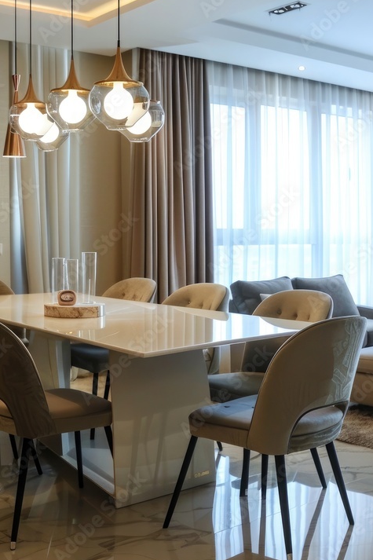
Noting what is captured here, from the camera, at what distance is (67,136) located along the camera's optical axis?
3806 mm

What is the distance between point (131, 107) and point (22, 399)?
4.31 feet

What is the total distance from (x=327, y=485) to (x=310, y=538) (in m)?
0.57

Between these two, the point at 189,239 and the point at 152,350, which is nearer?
the point at 152,350

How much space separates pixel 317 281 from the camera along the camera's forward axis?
19.4ft

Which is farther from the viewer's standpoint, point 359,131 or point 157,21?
point 359,131

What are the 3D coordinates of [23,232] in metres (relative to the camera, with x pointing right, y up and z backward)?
(-1.25, 0.37, -5.27)

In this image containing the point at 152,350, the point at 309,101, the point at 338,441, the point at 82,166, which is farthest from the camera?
the point at 309,101

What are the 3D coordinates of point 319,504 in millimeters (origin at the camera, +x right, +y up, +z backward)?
(544, -923, -2892)

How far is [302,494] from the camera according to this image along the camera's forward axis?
301 cm

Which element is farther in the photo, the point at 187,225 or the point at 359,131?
the point at 359,131

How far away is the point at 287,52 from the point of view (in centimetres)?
568

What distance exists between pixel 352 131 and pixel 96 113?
16.6 ft

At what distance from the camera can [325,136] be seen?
719 cm

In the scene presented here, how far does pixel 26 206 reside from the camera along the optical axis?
5.19 m

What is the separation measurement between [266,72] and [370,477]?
4.40m

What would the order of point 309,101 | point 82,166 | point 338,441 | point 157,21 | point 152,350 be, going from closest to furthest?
point 152,350 < point 338,441 < point 157,21 < point 82,166 < point 309,101

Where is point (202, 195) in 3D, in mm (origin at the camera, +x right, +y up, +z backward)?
(133, 721, -5858)

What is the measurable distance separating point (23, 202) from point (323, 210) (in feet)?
11.0

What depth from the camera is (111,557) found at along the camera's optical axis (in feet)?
7.82

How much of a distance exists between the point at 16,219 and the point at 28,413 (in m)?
3.04

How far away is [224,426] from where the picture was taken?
2.45 metres

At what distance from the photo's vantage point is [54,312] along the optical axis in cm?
316
